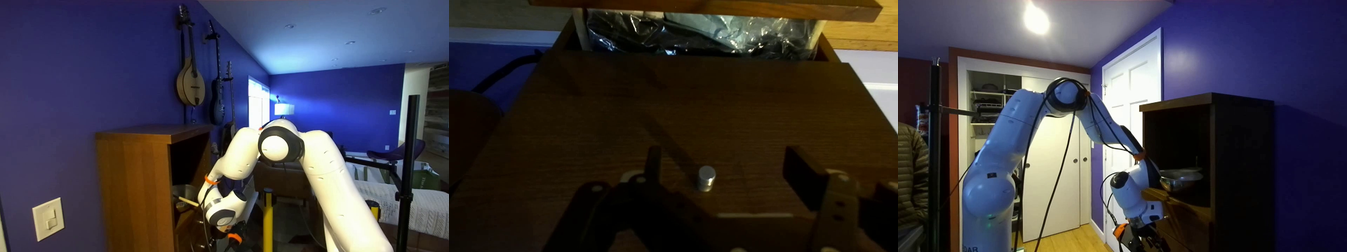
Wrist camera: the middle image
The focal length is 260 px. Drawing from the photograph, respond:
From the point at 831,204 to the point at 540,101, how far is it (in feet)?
0.787

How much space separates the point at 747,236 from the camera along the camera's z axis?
0.082 meters

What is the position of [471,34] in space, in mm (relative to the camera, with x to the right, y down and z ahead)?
(-841, -387, 1065)

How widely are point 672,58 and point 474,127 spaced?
0.480 metres

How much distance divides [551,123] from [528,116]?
0.023 m

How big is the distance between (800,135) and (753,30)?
15.2 centimetres

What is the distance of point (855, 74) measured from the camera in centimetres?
28.4

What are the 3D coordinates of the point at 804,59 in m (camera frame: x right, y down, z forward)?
(0.165, -0.087, 0.329)

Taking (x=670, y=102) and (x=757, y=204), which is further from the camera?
(x=670, y=102)

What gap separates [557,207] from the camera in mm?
172

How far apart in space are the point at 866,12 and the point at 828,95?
0.089m

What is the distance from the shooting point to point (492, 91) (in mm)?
810

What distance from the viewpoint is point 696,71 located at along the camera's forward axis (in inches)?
10.95

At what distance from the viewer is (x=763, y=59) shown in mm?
296

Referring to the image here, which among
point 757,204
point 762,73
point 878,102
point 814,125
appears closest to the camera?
point 757,204

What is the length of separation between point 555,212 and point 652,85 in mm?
144

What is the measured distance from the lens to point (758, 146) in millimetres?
213

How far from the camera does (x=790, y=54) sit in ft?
1.062

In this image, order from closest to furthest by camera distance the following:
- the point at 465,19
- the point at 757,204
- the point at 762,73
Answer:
the point at 757,204, the point at 762,73, the point at 465,19

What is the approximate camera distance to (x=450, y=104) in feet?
1.839

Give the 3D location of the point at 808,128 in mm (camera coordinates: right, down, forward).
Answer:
(119, 0, 229)

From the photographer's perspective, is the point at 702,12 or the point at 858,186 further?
the point at 702,12
